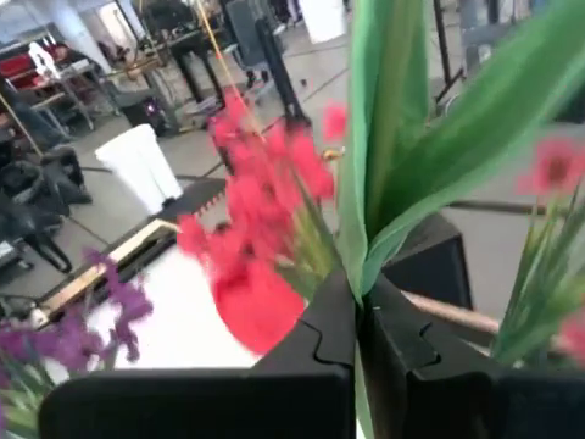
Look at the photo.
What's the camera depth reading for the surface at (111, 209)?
3548 mm.
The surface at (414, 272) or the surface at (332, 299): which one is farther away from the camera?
The surface at (414, 272).
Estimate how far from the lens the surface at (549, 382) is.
33 mm.
